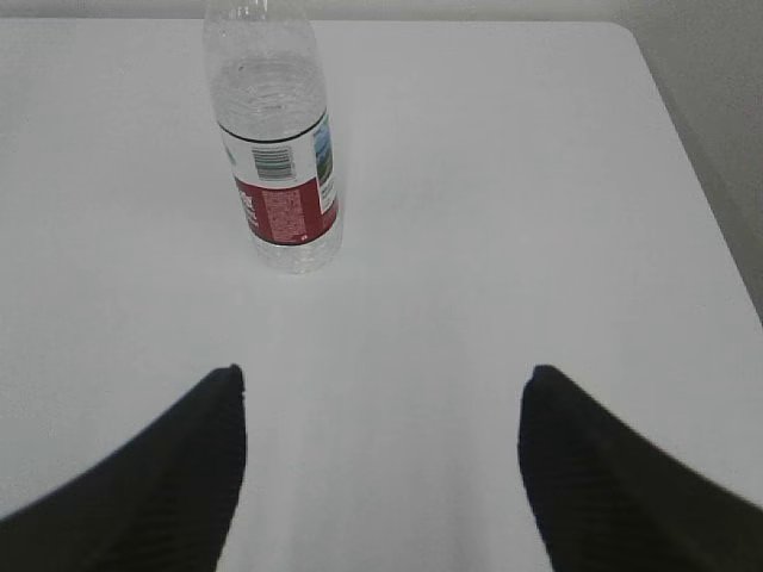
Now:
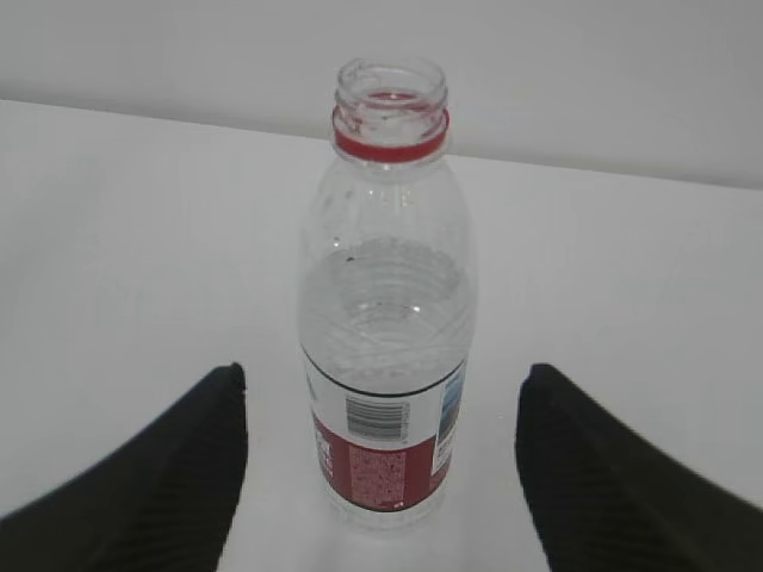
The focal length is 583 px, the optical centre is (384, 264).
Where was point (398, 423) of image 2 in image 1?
[288, 164]
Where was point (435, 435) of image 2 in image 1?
[316, 177]
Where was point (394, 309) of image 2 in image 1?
[269, 78]
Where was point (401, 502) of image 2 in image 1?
[305, 235]
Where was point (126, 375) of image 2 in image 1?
[92, 207]
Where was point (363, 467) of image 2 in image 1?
[274, 207]
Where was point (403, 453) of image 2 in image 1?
[297, 190]
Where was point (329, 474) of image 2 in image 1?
[255, 226]
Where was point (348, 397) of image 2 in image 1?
[253, 148]
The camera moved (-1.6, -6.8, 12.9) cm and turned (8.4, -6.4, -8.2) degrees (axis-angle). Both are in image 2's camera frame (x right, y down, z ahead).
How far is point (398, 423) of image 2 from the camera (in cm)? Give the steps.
Same point in image 1: (288, 164)
Lens distortion: small
Corrected for the turn = (288, 164) rotated by (-8.4, 6.4, 8.2) degrees = (364, 243)
Disparity in y = 243 - 423 = -180 px
Pixels from centre = 243 - 264 = -21 px
Depth = (focal length × move down - pixels from centre × move ahead) / disparity = (583 × (-6.8) - (-21) × 12.9) / (-180) = (-3964.4 - (-270.9)) / (-180) = -3693.5 / (-180) = 20.5 cm
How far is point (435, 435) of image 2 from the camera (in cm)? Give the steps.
Same point in image 1: (316, 177)
Lens distortion: small
Corrected for the turn = (316, 177) rotated by (-8.4, 6.4, 8.2) degrees = (389, 259)
Disparity in y = 259 - 435 = -176 px
Pixels from centre = 259 - 264 = -5 px
Depth = (focal length × move down - pixels from centre × move ahead) / disparity = (583 × (-6.8) - (-5) × 12.9) / (-176) = (-3964.4 - (-64.5)) / (-176) = -3899.9 / (-176) = 22.2 cm
